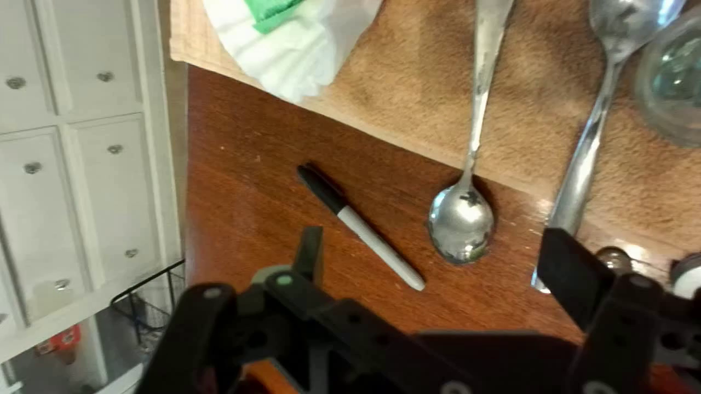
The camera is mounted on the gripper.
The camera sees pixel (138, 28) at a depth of 1.45 metres.
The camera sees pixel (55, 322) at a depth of 1.47 metres.
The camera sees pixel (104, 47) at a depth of 1.37 metres.
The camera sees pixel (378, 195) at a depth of 0.30 metres.
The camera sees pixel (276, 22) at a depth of 0.26 metres.
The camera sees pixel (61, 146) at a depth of 1.34 metres.
